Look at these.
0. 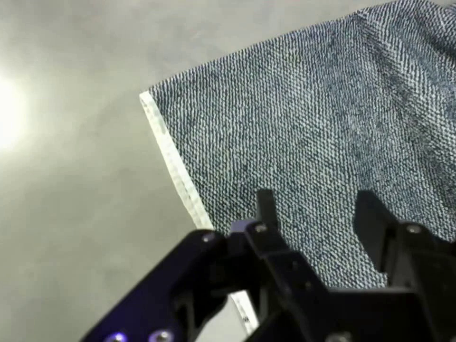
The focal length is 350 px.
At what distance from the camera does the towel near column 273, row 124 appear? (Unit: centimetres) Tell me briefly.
Looks like 29.9 centimeters.
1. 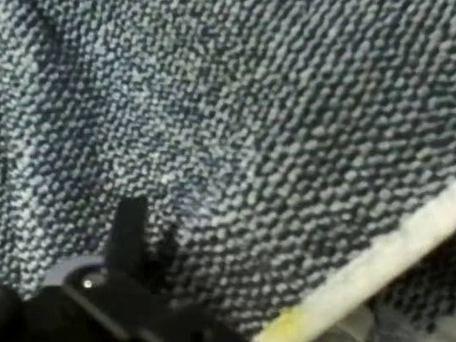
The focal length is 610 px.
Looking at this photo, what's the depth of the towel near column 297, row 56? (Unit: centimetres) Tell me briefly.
The depth is 15.0 centimeters.
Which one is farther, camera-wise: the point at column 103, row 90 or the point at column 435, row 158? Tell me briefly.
The point at column 103, row 90 is further.
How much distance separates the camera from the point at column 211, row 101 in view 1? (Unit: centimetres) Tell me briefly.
Its depth is about 15.9 centimeters.
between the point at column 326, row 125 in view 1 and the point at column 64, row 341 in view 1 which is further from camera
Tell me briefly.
It's the point at column 326, row 125 in view 1.
